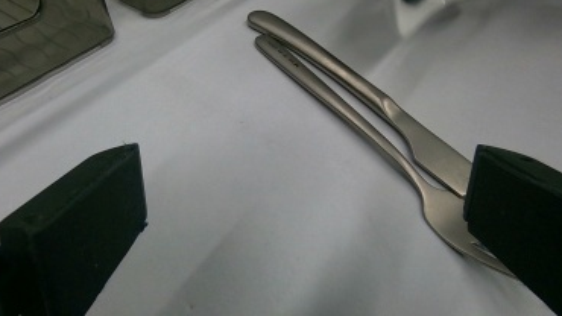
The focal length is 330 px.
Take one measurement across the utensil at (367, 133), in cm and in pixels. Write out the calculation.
Real span ~ 16.6 cm
Endpoints: (270, 36), (509, 276)
Span in pixels = sqrt((509 - 270)**2 + (276 - 36)**2) = 339 px
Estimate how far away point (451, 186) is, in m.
0.144
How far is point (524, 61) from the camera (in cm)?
21.8
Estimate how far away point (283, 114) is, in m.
0.168
